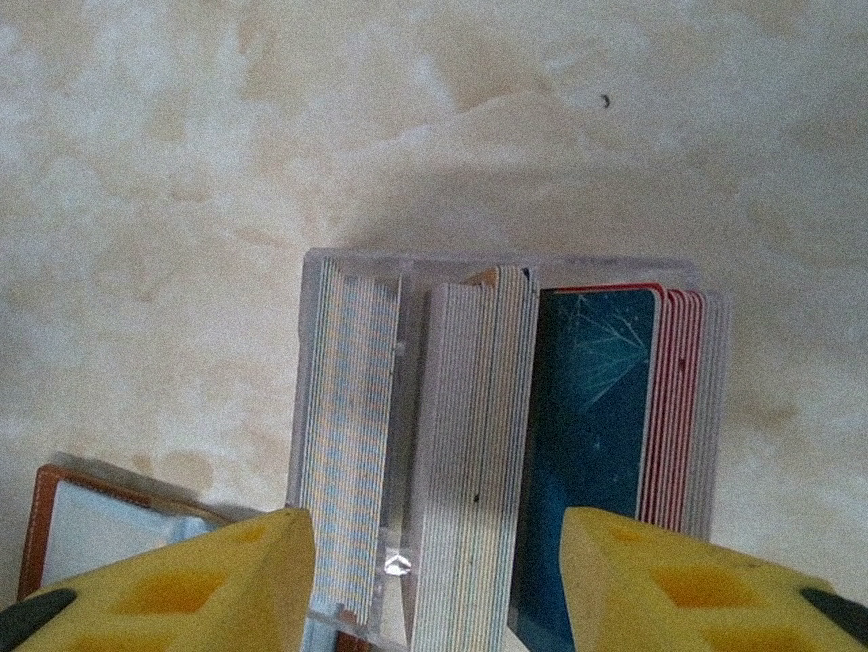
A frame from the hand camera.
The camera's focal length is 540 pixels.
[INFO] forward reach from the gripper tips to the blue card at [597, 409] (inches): 1
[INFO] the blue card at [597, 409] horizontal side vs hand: right
